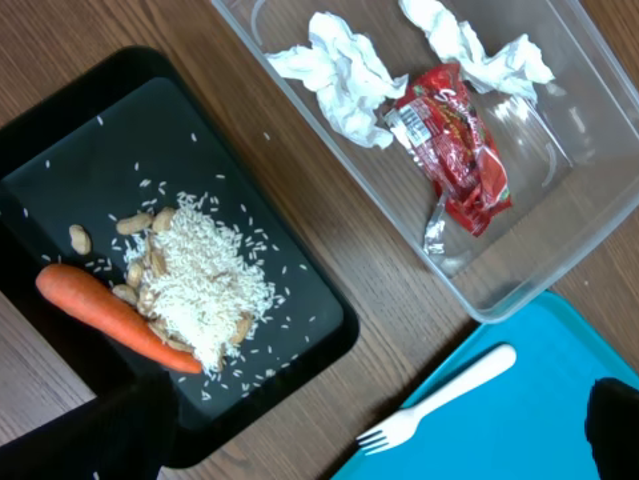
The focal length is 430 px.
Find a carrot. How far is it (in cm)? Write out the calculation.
Location: (72, 291)
Edges: (43, 270), (196, 372)
Size in pixels = √((196 - 43)² + (372 - 270)²) = 184 px
Actual size ≈ 13.2 cm
Distance from the camera = focal length · actual size / size in pixels = 430 · 13.2 / 184 = 30.8 cm
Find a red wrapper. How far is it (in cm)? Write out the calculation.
Location: (437, 126)
Edges: (414, 81), (500, 209)
Size in pixels = √((500 - 414)² + (209 - 81)²) = 154 px
Actual size ≈ 12.3 cm
Distance from the camera = focal length · actual size / size in pixels = 430 · 12.3 / 154 = 34.3 cm
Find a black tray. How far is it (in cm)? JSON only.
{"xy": [120, 132], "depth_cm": 33.0}
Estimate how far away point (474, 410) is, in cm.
39.7
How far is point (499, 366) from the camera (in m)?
0.385
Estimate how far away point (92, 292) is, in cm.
31.6
